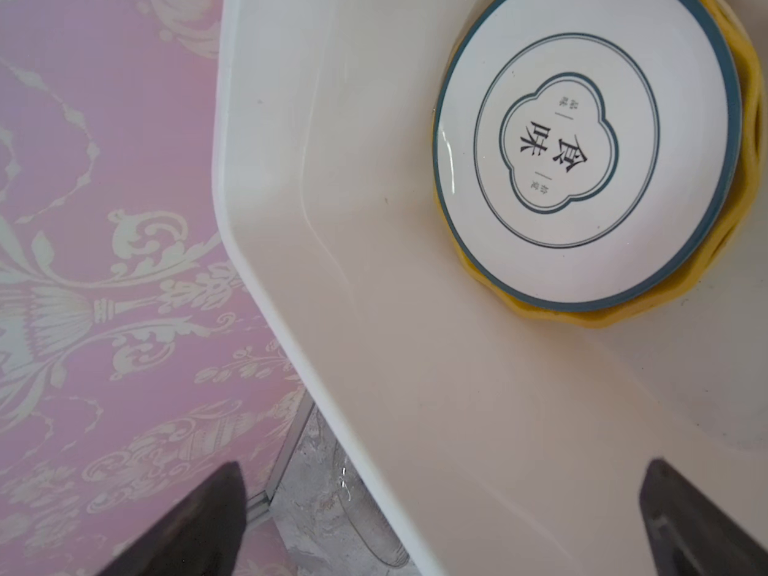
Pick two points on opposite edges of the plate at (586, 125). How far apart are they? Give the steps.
Actual span ≈ 14.2 cm
Edges: (442, 87), (731, 180)
Span in pixels = √((731 - 442)² + (180 - 87)²) = 304 px
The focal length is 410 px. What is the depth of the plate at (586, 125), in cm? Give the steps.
Depth = focal length · actual span / span in pixels = 410 · 14.2 / 304 = 19.2 cm
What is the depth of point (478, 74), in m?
0.213
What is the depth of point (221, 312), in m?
0.392
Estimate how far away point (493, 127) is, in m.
0.217
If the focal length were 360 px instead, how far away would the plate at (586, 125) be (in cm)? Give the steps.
Depth = focal length · actual span / span in pixels = 360 · 14.2 / 304 = 16.8 cm
